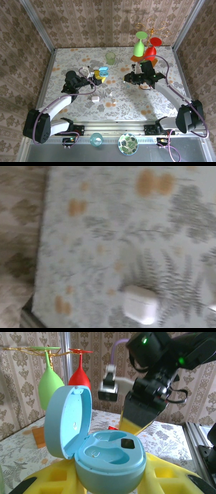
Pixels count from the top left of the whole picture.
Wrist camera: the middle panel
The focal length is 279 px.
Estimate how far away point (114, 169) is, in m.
0.448
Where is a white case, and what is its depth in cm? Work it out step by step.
Pixel: (141, 304)
Opposite edges: (141, 287), (141, 323)
Apparent size = 323 - 287 = 36 px
Actual size ≈ 4.7 cm
Distance from the camera = focal length * actual size / apparent size = 279 * 4.7 / 36 = 36.4 cm
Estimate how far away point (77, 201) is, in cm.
54.3
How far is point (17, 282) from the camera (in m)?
0.748
